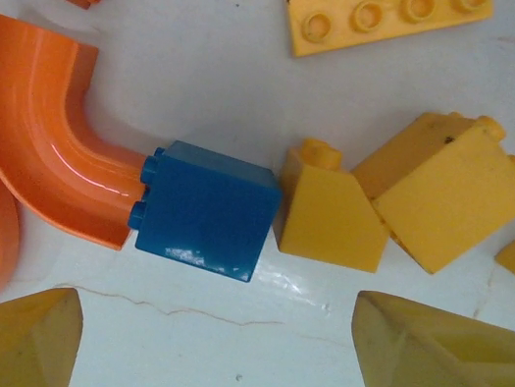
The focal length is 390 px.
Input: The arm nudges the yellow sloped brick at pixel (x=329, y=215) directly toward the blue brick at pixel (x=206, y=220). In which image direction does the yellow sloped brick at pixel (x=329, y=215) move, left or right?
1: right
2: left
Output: 2: left
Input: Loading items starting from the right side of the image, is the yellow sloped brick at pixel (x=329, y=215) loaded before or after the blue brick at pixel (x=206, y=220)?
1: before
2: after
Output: 1: before
